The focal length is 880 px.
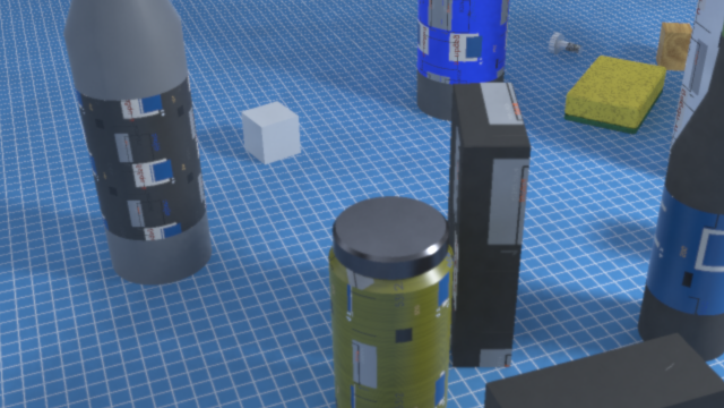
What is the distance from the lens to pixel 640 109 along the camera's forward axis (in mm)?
835

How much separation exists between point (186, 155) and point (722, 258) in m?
0.36

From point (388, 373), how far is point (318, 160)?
0.36 metres

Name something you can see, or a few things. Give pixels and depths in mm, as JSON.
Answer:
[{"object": "block", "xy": [270, 133], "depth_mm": 798}, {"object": "bottle", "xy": [716, 189], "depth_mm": 507}, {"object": "sponge", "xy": [615, 94], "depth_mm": 856}]

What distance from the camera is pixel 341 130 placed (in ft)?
2.83

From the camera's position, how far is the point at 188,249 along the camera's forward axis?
65.7cm

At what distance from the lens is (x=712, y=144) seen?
0.50 meters

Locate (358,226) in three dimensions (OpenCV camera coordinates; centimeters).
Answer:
(-0.2, 1.2, 47.7)

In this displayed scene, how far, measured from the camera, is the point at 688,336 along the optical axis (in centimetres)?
56.4

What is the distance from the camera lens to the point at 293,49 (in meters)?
1.04

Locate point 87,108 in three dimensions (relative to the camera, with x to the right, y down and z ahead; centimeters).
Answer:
(-18.2, -6.3, 59.2)

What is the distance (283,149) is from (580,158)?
0.27 meters

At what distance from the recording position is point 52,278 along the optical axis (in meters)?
0.67

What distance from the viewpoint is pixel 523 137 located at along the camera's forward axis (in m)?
0.49
